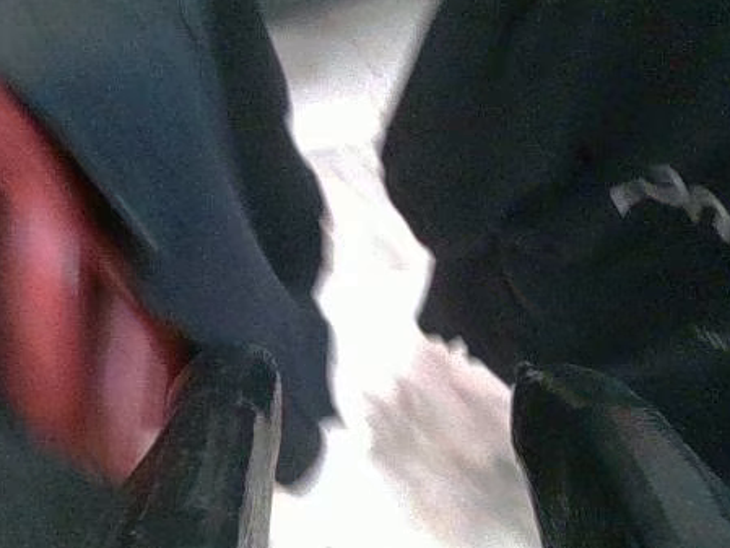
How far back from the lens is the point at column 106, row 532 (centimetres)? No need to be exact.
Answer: approx. 6 centimeters
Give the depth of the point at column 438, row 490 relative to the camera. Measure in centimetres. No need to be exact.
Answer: approx. 80 centimeters
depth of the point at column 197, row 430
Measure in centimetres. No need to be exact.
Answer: approx. 7 centimeters
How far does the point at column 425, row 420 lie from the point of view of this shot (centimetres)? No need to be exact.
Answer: approx. 84 centimeters
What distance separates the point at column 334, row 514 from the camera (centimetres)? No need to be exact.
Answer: approx. 78 centimeters
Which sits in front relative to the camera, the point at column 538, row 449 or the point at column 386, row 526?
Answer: the point at column 538, row 449
